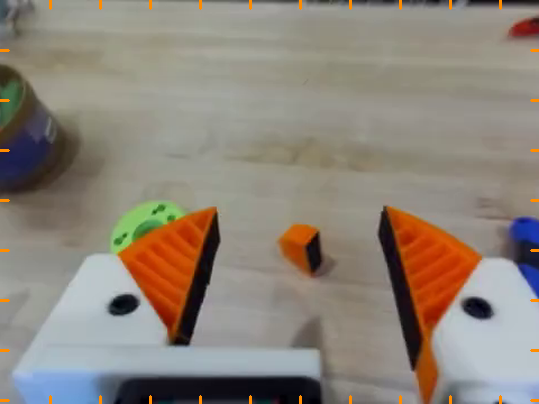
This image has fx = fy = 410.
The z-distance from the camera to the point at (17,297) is 461 millimeters.
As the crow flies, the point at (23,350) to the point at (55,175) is 215 millimeters.
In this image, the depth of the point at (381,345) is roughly 384 millimeters.
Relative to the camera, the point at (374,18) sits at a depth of 611 millimeters.
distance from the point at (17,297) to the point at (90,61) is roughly 370 millimeters
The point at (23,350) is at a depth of 432 millimeters.
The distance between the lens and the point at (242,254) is 448 millimeters.
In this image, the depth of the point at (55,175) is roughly 538 millimeters.
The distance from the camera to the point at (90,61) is 643 millimeters.
